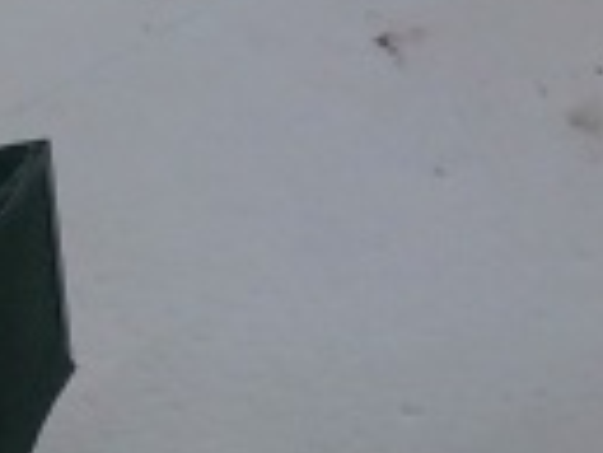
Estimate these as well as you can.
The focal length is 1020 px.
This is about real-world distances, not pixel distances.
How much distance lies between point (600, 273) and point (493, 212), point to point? 25 mm
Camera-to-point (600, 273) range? 200 mm
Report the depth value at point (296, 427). 175 mm
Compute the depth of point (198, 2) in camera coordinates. 253 mm
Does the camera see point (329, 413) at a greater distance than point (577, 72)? No
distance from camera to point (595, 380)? 183 mm
